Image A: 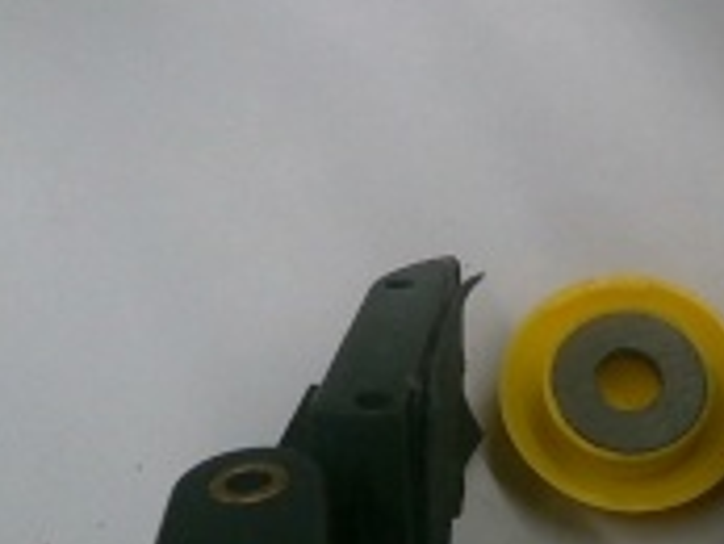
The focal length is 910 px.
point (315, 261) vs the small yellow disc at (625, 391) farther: point (315, 261)
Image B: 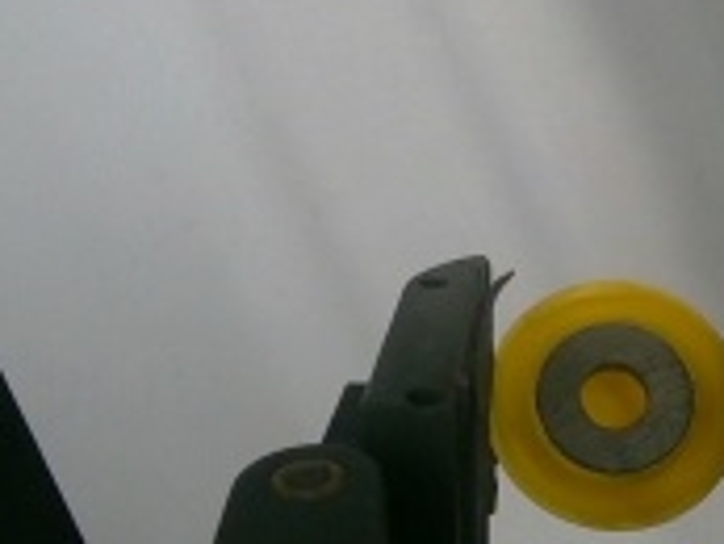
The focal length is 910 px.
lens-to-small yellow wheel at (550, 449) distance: 0.085m
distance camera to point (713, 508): 0.216m
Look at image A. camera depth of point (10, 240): 0.135m
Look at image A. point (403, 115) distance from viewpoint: 0.136m
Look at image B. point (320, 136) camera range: 0.239m
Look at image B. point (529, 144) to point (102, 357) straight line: 0.121m
